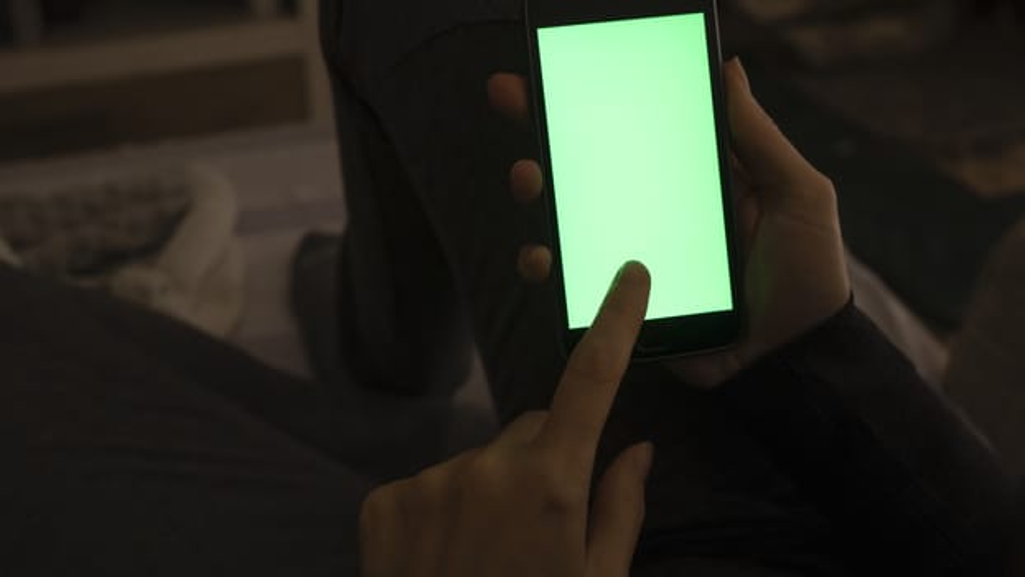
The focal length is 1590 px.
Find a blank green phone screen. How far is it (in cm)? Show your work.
Pixel: (636, 162)
Endpoints: (617, 20), (659, 317)
Size in the image = sqrt((659 - 617)**2 + (317 - 20)**2) = 300 px
Physical size ~ 10.3 cm
Depth = focal length * physical size / size in the image = 1590 * 10.3 / 300 = 54.6 cm
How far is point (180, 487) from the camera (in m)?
0.561
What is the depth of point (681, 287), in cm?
54.5
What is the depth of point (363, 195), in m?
0.655
